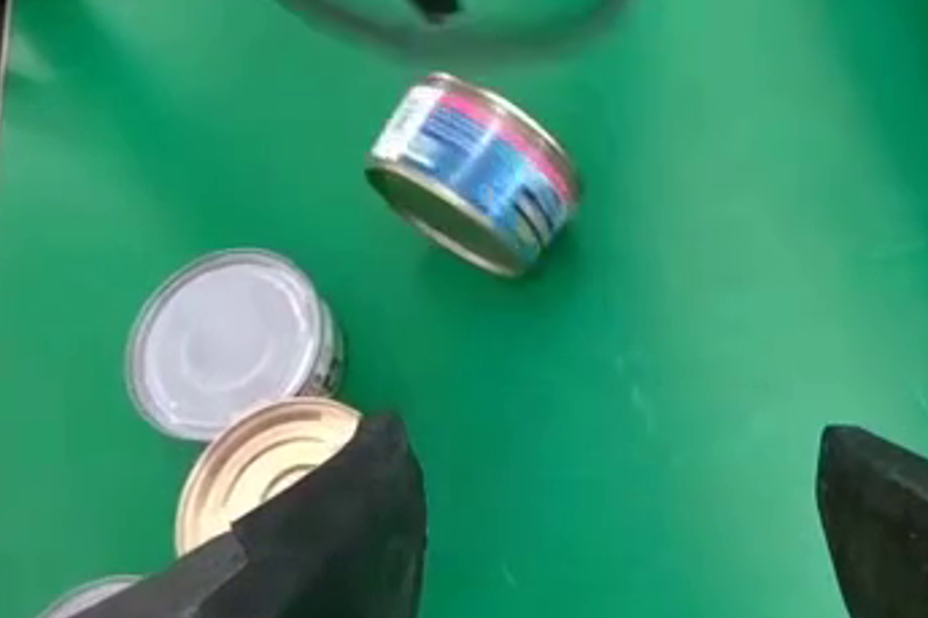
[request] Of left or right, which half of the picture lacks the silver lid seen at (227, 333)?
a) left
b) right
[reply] b
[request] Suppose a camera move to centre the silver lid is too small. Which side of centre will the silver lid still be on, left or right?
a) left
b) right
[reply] a
